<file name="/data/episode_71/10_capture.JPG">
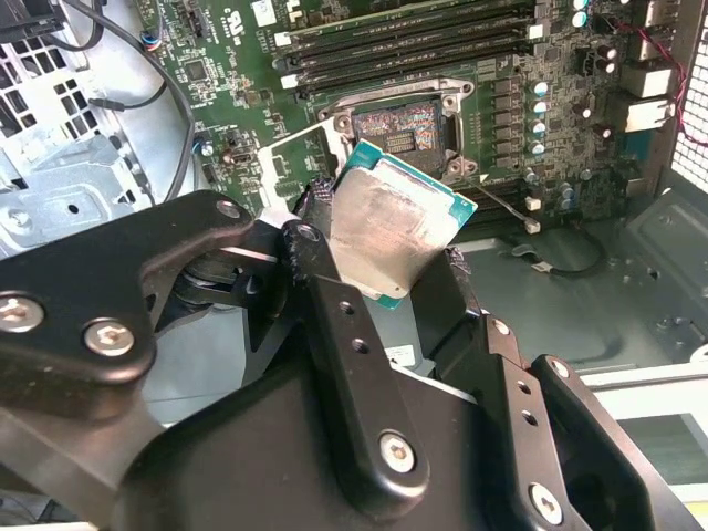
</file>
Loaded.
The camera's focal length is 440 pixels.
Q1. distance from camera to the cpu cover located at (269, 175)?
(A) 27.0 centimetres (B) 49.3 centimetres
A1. A

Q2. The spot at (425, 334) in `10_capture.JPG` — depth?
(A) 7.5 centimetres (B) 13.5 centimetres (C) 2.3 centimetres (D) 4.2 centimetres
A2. B

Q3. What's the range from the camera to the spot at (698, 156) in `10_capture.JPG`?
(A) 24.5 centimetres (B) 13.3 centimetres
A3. A

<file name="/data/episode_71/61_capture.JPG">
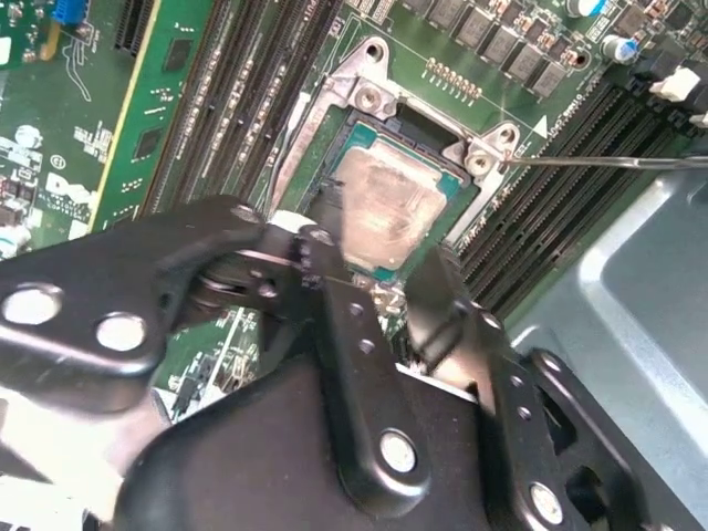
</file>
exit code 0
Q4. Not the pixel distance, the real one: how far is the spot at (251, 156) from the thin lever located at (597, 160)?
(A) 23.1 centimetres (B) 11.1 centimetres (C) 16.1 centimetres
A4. B

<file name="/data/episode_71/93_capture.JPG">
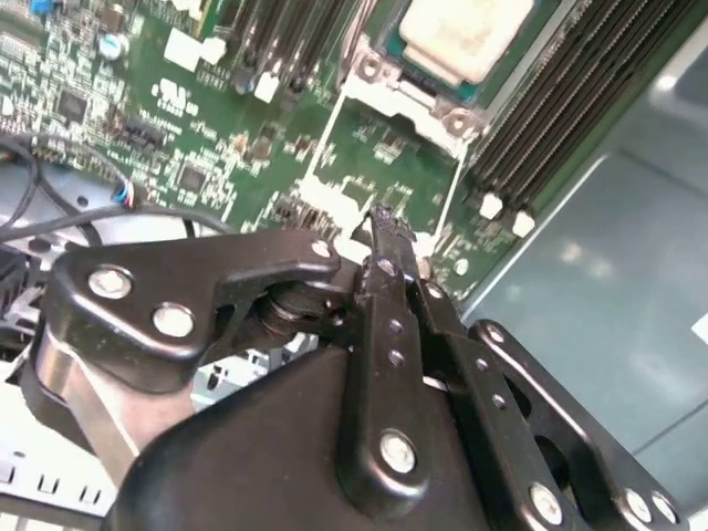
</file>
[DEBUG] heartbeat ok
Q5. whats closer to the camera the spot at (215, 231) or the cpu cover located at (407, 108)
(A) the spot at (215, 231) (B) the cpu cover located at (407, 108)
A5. B

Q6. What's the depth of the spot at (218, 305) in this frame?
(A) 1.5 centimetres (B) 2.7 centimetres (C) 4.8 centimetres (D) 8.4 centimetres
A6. D

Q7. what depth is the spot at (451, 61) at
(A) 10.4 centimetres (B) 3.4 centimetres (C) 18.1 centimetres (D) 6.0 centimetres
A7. C

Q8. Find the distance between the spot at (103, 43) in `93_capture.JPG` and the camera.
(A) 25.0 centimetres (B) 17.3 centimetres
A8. B

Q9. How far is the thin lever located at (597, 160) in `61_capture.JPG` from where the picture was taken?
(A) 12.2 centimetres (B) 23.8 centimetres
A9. A

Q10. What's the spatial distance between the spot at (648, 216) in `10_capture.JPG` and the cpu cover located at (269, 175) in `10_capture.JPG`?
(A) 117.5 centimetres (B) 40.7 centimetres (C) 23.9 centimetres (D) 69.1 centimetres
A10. C

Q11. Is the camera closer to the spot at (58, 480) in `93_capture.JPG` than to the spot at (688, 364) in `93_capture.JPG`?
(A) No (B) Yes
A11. A

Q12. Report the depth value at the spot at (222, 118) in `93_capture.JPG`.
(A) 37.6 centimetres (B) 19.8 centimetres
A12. B

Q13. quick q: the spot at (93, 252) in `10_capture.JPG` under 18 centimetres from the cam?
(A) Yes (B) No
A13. A

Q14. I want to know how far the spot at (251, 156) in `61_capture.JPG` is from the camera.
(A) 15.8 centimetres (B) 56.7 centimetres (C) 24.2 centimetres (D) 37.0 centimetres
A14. A

